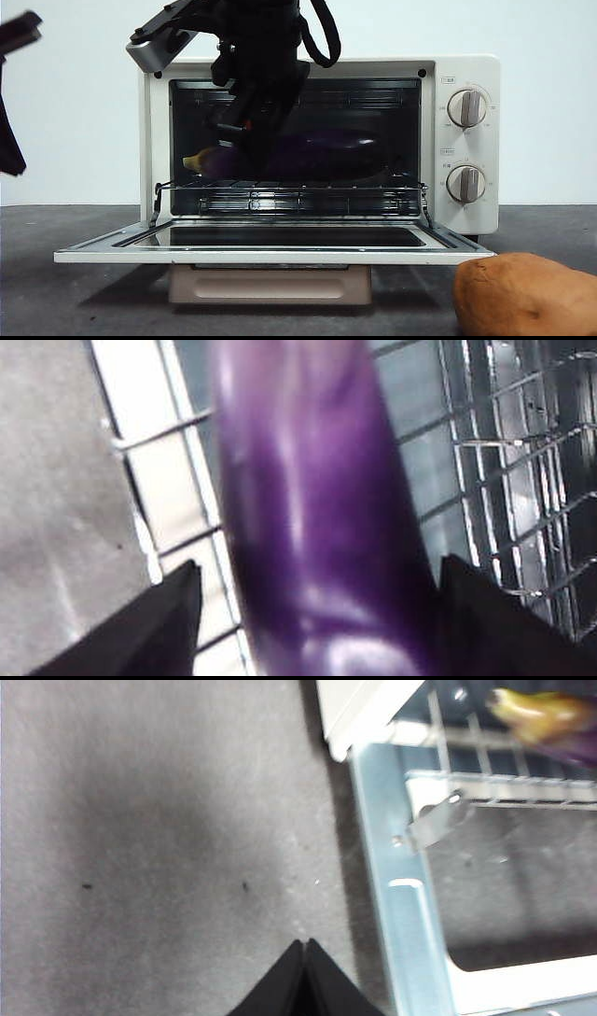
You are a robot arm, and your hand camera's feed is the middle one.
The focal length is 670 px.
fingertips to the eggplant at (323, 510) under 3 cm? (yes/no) yes
